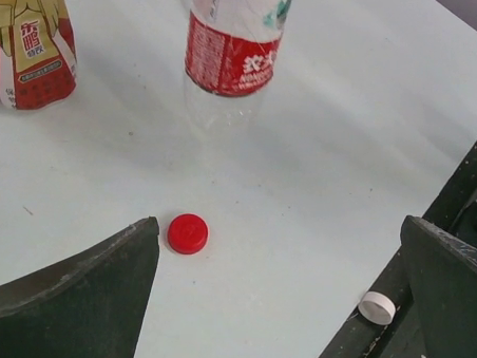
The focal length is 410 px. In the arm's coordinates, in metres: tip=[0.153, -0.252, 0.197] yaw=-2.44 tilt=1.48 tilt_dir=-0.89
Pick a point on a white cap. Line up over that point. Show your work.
White cap: pixel (379, 309)
Going straight down, the gripper lands at: (212, 344)
Offset right in the picture ≈ 0.134 m
Offset up in the picture ≈ 0.033 m
Picture right, in the arm's axes = (cos(yaw), sin(yaw)) = (cos(-2.44), sin(-2.44)) = (-0.764, -0.645)
Picture up, in the arm's axes = (-sin(yaw), cos(yaw)) = (0.645, -0.764)
Move = offset right × picture right + offset up × picture up = 0.134 × (-0.764, -0.645) + 0.033 × (0.645, -0.764) = (-0.081, -0.112) m
New position = tip + move = (0.153, -0.252) + (-0.081, -0.112) = (0.072, -0.364) m
Length of the move = √((-0.081)² + (-0.112)²) = 0.138 m
Lined up to begin with (within 0.02 m)? 0.138 ≥ 0.02, so no
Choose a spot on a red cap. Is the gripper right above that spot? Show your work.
Red cap: pixel (189, 230)
Going straight down, the gripper lands at: (212, 344)
Offset right in the picture ≈ -0.028 m
Offset up in the picture ≈ 0.081 m
Picture right, in the arm's axes = (cos(yaw), sin(yaw)) = (cos(-2.44), sin(-2.44)) = (-0.764, -0.645)
Picture up, in the arm's axes = (-sin(yaw), cos(yaw)) = (0.645, -0.764)
Move = offset right × picture right + offset up × picture up = -0.028 × (-0.764, -0.645) + 0.081 × (0.645, -0.764) = (0.074, -0.044) m
New position = tip + move = (0.153, -0.252) + (0.074, -0.044) = (0.227, -0.296) m
Length of the move = √(0.074² + (-0.044)²) = 0.086 m
Lined up (within 0.02 m)? 0.086 ≥ 0.02, so no
